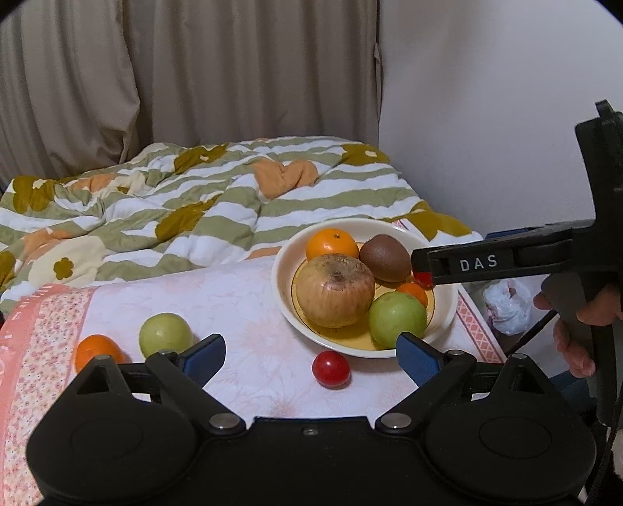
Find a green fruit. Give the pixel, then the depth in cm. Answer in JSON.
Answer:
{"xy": [397, 318], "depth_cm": 23.8}

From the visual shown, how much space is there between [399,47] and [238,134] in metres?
0.85

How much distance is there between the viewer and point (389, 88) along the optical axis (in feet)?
3.45

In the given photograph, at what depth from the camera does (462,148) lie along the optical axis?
772 millimetres

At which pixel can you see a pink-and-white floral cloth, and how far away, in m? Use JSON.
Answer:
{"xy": [241, 296], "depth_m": 0.323}

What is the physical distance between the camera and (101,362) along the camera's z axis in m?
0.08

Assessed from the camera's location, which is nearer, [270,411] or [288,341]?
[270,411]

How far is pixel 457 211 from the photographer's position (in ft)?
2.90

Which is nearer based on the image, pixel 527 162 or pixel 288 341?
pixel 288 341

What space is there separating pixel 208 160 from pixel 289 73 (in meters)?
0.56

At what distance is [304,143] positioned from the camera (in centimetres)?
113.7

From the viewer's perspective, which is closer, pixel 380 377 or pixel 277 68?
pixel 380 377

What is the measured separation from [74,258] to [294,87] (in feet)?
3.77

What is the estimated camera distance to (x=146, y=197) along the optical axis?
848mm

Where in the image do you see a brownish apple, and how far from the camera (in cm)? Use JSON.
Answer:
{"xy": [335, 290], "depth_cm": 24.4}

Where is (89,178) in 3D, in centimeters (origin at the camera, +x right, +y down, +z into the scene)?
(-87.2, -36.9, 85.6)

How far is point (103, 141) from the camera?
3.282 feet

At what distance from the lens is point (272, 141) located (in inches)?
45.73

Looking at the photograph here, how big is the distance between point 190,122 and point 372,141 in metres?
0.89

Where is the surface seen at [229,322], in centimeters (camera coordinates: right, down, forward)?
(-8.6, 5.3, 29.8)
